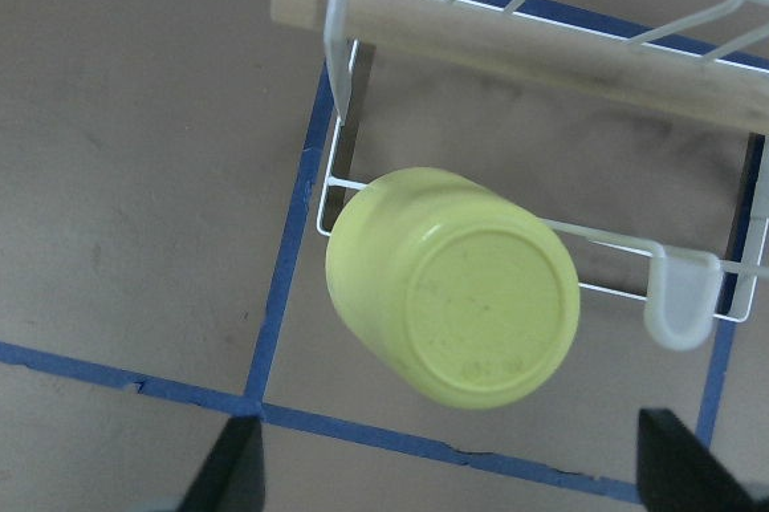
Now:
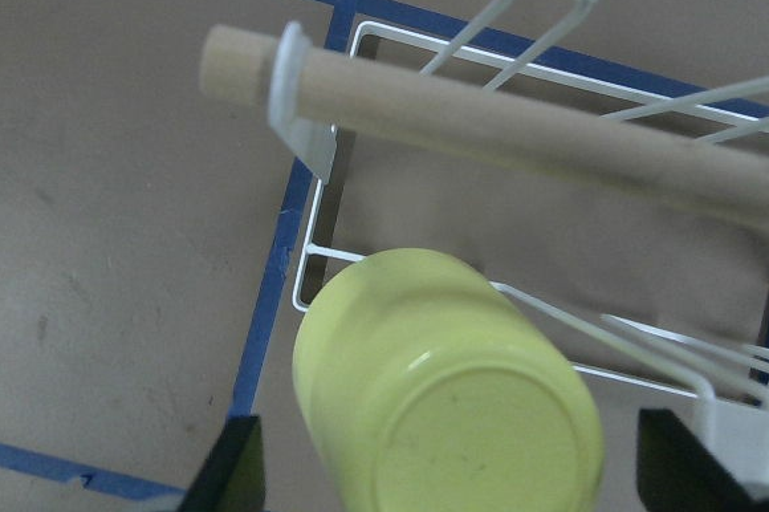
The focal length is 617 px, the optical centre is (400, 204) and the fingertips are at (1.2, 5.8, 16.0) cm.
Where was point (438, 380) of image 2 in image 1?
[452, 239]
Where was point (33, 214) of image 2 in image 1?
[85, 155]
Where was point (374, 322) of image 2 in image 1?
[398, 211]
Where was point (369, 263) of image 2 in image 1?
[389, 177]
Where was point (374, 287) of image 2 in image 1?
[396, 190]
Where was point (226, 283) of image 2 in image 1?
[256, 213]
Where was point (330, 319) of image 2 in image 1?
[360, 217]
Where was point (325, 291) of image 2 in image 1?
[351, 203]
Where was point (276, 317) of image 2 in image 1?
[301, 242]
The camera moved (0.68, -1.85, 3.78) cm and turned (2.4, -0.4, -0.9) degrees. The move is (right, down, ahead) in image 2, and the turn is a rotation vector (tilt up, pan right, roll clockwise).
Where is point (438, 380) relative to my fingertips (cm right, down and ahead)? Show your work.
Same point in image 1: (452, 239)
Lens distortion: small
With the camera's turn undone = (452, 239) rotated by (-2.4, 0.4, 0.9) degrees = (456, 266)
Parallax in y = 266 - 380 = -114 px
Pixels from centre = 266 - 204 = 62 px
Depth = (focal length × move down - pixels from centre × move ahead) / parallax = (617 × (-1.85) - 62 × 3.78) / (-114) = (-1141.45 - 234.36) / (-114) = -1375.81 / (-114) = 12.1 cm
Right of the camera = (x - centre x) × depth / focal length = (438 - 400) × 12.1 / 617 = 0.7 cm
Down from the camera = (y - centre y) × depth / focal length = (380 - 204) × 12.1 / 617 = 3.5 cm
From the fingertips = (right, down, depth) - fingertips = (0.7, 3.5, 12.1) - (1.2, 5.8, 16.0) = (-0.5, -2.3, -3.9) cm
Would closing now pinch that exact spot? no
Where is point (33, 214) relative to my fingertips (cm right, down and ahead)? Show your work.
Same point in image 1: (85, 155)
Lens distortion: small
With the camera's turn undone = (85, 155) rotated by (-2.4, 0.4, 0.9) degrees = (92, 176)
Parallax in x = 92 - 33 = 59 px
Pixels from centre = 92 - 400 = -308 px
Depth = (focal length × move right - pixels from centre × move ahead) / parallax = (617 × 0.68 - (-308) × 3.78) / 59 = (419.56 - (-1164.24)) / 59 = 1583.8 / 59 = 26.8 cm
Right of the camera = (x - centre x) × depth / focal length = (33 - 400) × 26.8 / 617 = -15.9 cm
Down from the camera = (y - centre y) × depth / focal length = (214 - 204) × 26.8 / 617 = 0.4 cm
From the fingertips = (right, down, depth) - fingertips = (-15.9, 0.4, 26.8) - (1.2, 5.8, 16.0) = (-17.1, -5.4, 10.8) cm
Would closing now pinch that exact spot? no
